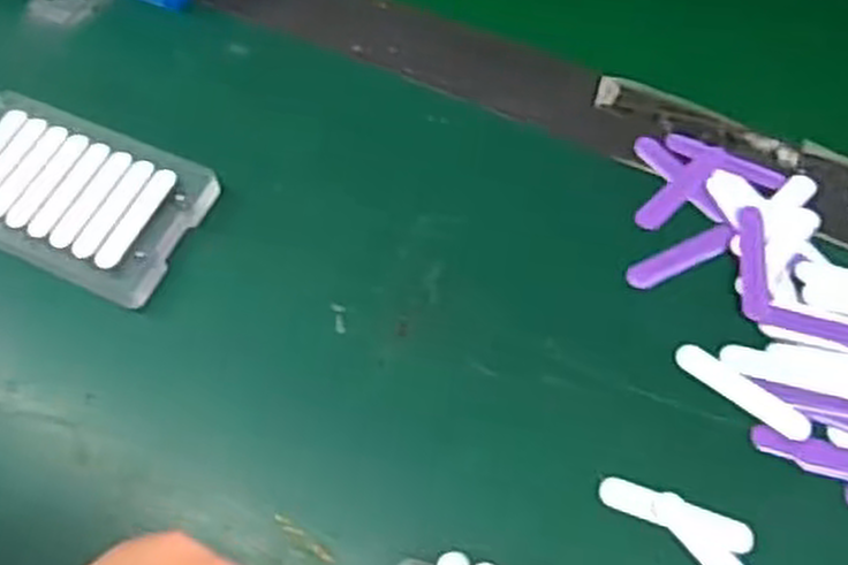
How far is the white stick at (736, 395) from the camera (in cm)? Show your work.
Opposite edges: (676, 349), (809, 436)
True size ≈ 5.9 cm
Size in pixels = √((809 - 676)² + (436 - 349)²) = 159 px
Focal length ≈ 920 px
Distance from the camera = focal length × true size / size in pixels = 920 × 5.9 / 159 = 34.1 cm
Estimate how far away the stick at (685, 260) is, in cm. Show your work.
Opposite edges: (627, 283), (732, 232)
True size ≈ 4.8 cm
Size in pixels = √((732 - 627)² + (283 - 232)²) = 117 px
Distance from the camera = focal length × true size / size in pixels = 920 × 4.8 / 117 = 37.7 cm
